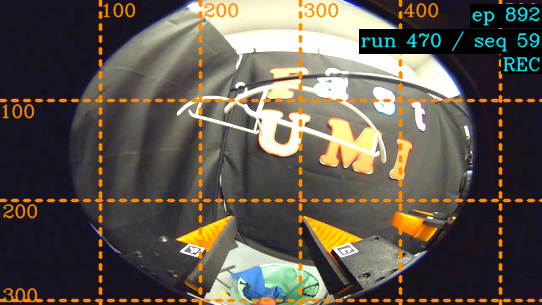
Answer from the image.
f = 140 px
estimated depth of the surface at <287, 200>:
33.4 inches.
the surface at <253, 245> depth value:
39.5 inches.
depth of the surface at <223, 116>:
35.7 inches.
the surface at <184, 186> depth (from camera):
26.6 inches.
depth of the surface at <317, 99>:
29.5 inches.
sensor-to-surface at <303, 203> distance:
32.1 inches.
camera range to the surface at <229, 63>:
31.2 inches.
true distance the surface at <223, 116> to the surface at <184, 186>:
23.9 inches.
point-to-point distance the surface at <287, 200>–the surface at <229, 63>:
48.8 inches.
